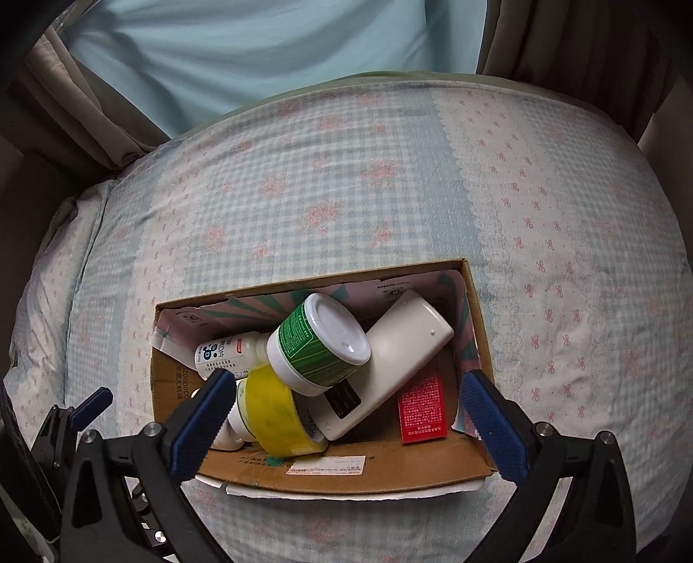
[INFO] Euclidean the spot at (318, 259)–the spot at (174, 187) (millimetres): 392
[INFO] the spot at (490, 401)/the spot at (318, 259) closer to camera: spot at (490, 401)
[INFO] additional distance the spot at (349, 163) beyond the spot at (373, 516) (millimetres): 135
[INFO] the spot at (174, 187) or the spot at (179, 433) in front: spot at (179, 433)
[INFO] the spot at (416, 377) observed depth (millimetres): 236
